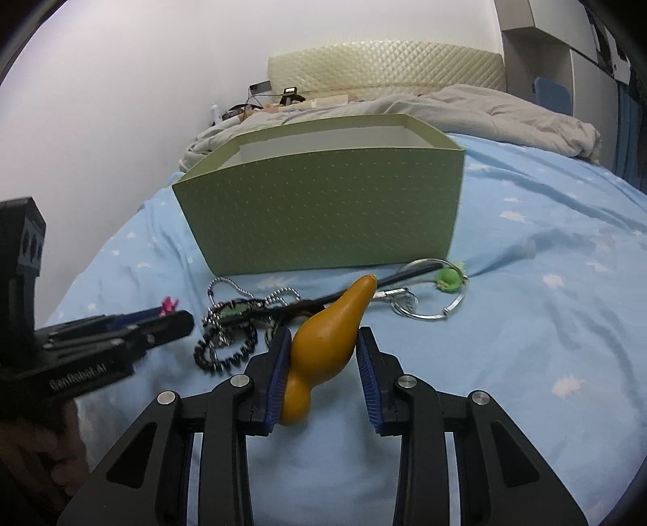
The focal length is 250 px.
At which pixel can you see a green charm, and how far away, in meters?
(449, 278), 0.183 meters

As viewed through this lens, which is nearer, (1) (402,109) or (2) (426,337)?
(2) (426,337)

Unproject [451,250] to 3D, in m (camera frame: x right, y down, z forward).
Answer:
(0.125, -0.018, 0.214)

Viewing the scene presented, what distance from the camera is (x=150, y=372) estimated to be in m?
0.15

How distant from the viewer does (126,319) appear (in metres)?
0.14

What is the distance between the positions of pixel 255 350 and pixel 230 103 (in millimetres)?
2072

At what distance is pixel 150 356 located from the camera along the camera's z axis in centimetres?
16.3

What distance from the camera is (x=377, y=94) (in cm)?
134.6

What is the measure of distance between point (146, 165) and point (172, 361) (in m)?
1.25

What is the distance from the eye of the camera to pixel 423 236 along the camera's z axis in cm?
19.6

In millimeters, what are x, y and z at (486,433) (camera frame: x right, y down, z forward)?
(45, 44, 45)

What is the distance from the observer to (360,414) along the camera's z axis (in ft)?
0.39

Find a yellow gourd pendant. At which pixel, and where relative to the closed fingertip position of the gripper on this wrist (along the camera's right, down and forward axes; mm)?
(327, 340), offset (2, -7, -28)

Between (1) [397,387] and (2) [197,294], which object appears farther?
(2) [197,294]

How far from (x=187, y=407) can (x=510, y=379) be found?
172 millimetres

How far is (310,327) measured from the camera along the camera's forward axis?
0.11m

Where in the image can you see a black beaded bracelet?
(227, 347)

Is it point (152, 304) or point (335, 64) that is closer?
point (152, 304)

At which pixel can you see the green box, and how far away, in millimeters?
(323, 211), 189 millimeters

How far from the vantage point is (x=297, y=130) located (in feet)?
0.96

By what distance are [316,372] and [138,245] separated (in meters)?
0.42
